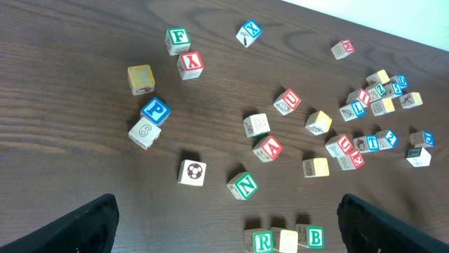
How much jaw opening does the pale block at 144,131 require, in mm? Leave out the unit.
=> 30
How far from the camera would you say the yellow block at 288,240 is, in mm? Leave out the unit.
=> 329
I need the actual distance from the yellow block at 288,240 to the pale block at 144,131, not the on-screen one. In mm, please. Leave out the unit.
=> 256
How far off is the bench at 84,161 from whoever took this picture, in mm? Leave out the unit.
=> 289
